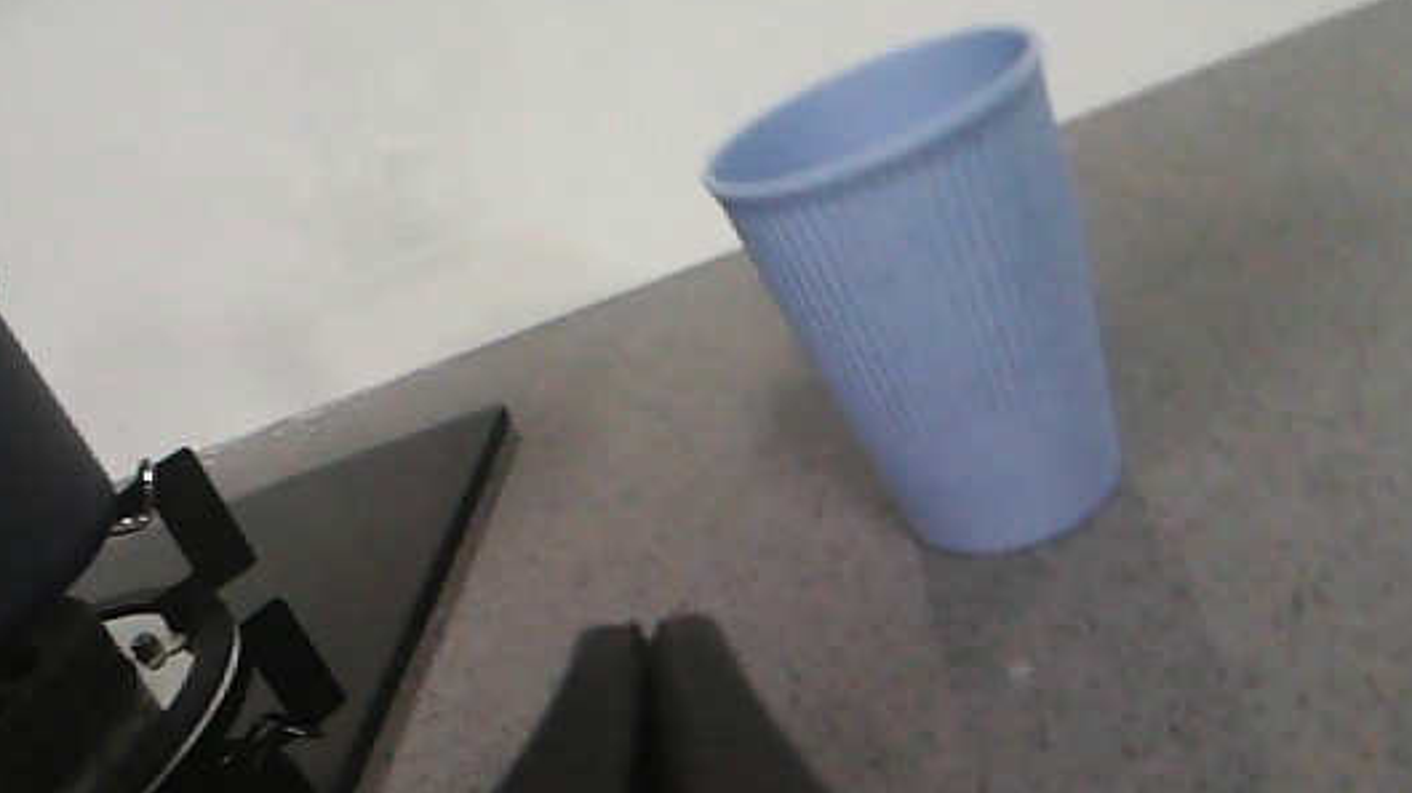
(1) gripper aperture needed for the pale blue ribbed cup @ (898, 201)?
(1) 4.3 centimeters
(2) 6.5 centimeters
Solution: 2
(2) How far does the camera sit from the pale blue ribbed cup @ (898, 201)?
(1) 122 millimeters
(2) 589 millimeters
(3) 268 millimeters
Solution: 3
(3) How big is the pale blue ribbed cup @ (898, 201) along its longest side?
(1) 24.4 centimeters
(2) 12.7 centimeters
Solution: 2
